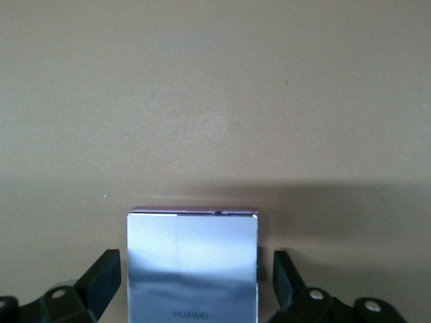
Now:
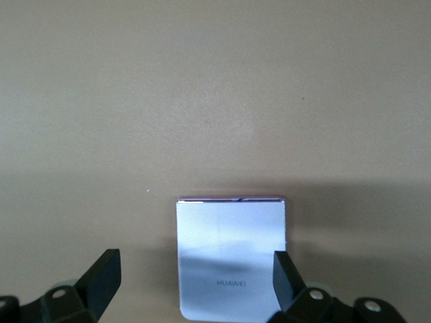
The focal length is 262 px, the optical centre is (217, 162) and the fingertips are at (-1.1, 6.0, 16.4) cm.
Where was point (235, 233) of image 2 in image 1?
[198, 250]
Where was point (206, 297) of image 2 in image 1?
out of view
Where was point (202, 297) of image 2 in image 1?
out of view
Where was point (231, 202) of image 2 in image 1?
[193, 215]
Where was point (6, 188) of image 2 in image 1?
out of view
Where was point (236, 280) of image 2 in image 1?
[196, 312]
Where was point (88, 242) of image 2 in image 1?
[38, 256]
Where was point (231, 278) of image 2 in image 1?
[190, 309]
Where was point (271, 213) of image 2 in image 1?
[241, 230]
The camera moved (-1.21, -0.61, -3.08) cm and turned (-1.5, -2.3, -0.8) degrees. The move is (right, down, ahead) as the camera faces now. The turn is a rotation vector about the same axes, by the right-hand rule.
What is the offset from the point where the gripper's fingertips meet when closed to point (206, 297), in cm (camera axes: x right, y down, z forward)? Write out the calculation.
Match in image 1: out of view, so can't triangulate
Estimated depth ≈ 17.4 cm
Right of the camera = (x − centre x) × depth / focal length = (206 − 217) × 17.4 / 262 = -0.7 cm
Down from the camera = (y − centre y) × depth / focal length = (297 − 162) × 17.4 / 262 = 9.0 cm
Offset = (right, down, depth) − fingertips = (-0.7, 9.0, 17.4) − (-1.1, 6.0, 16.4) = (0.4, 3.0, 1.0) cm
Between the fingers? no
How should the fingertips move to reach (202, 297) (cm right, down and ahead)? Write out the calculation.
Match in image 1: out of view, so can't triangulate
Estimated depth ≈ 17.4 cm
Right of the camera = (x − centre x) × depth / focal length = (202 − 217) × 17.4 / 262 = -1.0 cm
Down from the camera = (y − centre y) × depth / focal length = (297 − 162) × 17.4 / 262 = 9.0 cm
Offset = (right, down, depth) − fingertips = (-1.0, 9.0, 17.4) − (-1.1, 6.0, 16.4) = (0.1, 3.0, 1.0) cm
Between the fingers? no
